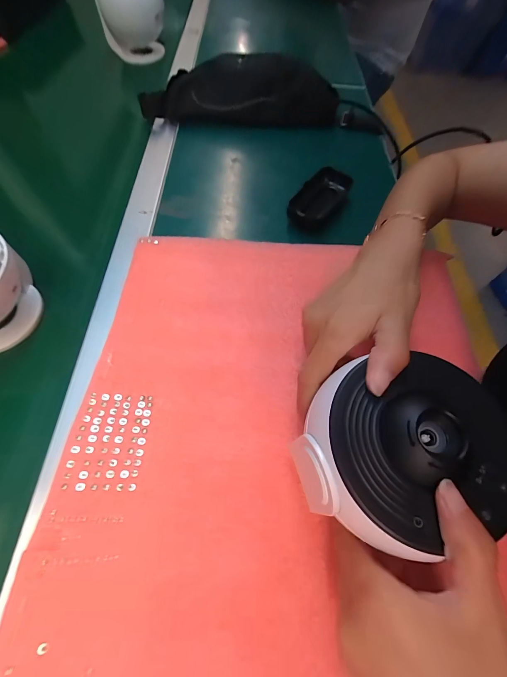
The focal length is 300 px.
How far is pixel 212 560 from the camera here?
213mm

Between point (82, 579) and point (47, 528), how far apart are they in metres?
0.04

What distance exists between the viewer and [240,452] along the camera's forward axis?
0.25 metres

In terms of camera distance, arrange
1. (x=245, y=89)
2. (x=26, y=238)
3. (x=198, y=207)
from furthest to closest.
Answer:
(x=26, y=238) → (x=245, y=89) → (x=198, y=207)

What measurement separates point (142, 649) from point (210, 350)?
21.7 centimetres

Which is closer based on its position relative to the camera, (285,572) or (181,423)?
(285,572)

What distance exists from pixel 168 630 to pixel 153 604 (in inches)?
0.69

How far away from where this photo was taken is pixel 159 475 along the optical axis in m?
0.24

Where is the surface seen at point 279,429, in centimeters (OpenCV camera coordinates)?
(2.3, 8.0, 26.2)

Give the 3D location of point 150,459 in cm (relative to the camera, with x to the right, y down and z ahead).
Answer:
(-8.6, 10.2, 24.9)

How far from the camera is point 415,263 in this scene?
0.21 m

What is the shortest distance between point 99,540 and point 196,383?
136 millimetres

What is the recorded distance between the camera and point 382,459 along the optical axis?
158 millimetres

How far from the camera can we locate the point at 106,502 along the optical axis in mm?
233

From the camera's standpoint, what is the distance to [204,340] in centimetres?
29.8

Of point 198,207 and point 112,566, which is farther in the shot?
point 198,207

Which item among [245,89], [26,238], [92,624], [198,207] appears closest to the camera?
[92,624]

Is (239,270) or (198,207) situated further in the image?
(198,207)

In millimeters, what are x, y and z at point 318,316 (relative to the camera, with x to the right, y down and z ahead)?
(46, -16, 211)

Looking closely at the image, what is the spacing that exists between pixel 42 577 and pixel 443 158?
470mm

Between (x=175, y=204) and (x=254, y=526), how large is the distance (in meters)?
0.39

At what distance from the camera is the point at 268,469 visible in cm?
24.6

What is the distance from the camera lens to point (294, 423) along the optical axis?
265 millimetres
